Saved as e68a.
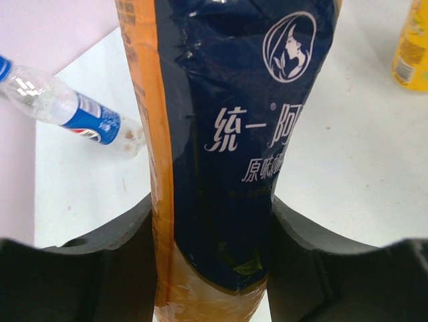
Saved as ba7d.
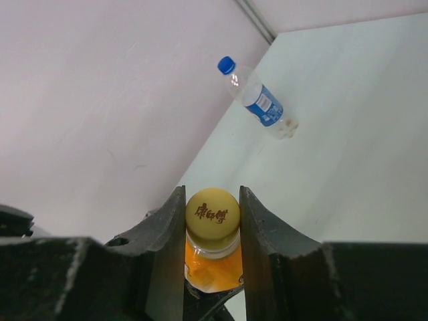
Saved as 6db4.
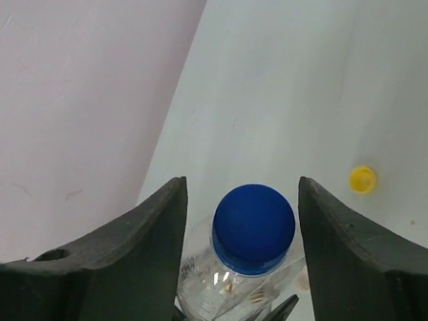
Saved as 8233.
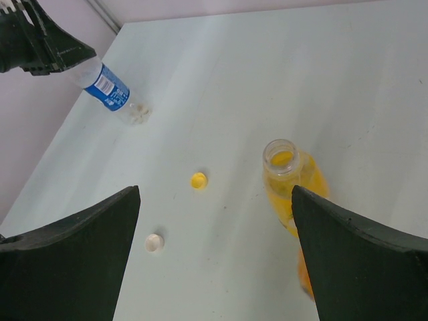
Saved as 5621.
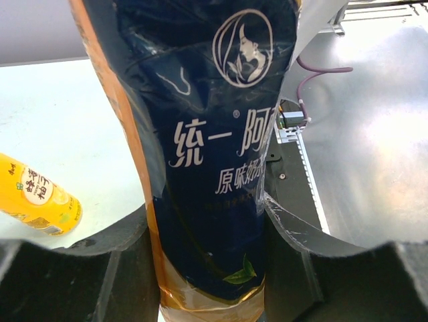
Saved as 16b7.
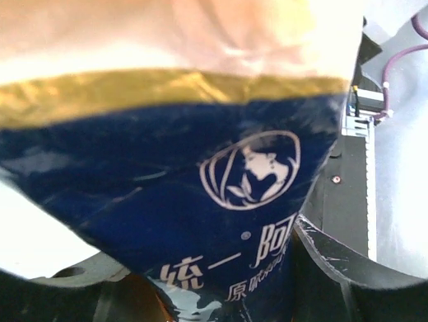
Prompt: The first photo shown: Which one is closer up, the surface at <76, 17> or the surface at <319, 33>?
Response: The surface at <319, 33>

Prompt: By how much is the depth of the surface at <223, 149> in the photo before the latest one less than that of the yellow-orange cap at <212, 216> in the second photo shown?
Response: 5.6 cm

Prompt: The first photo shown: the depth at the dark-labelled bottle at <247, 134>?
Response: 7.1 cm

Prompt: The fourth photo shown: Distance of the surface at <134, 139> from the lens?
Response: 59.4 cm

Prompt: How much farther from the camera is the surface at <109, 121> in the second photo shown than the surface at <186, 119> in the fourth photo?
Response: 19.1 cm

